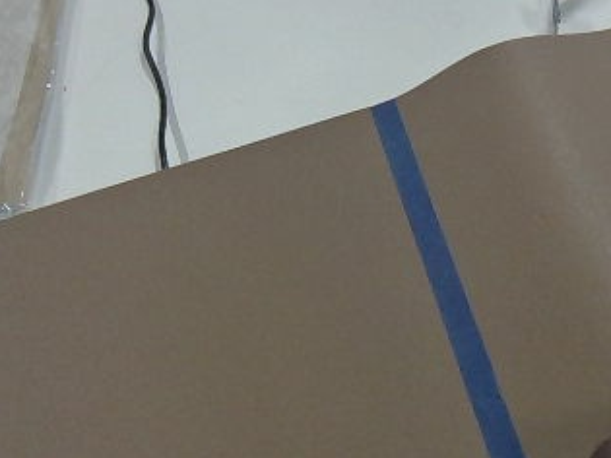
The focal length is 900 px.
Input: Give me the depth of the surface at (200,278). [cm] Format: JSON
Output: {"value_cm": 32.7}
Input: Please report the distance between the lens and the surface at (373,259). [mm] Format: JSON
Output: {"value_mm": 314}
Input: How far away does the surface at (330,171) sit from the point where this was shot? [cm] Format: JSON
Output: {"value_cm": 34.0}
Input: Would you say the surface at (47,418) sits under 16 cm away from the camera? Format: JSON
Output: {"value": false}
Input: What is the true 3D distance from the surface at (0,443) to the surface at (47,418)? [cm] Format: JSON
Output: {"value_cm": 1.7}
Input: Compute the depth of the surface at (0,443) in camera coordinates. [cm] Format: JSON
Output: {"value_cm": 31.0}
